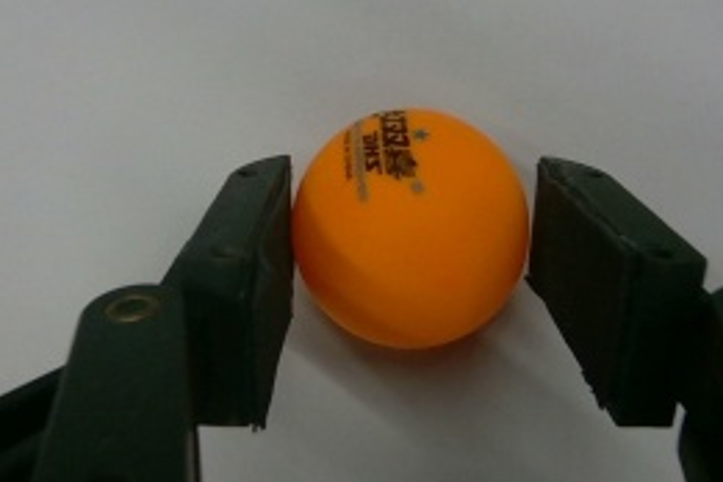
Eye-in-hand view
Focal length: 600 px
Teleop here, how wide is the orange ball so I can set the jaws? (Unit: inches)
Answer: around 1.3 inches
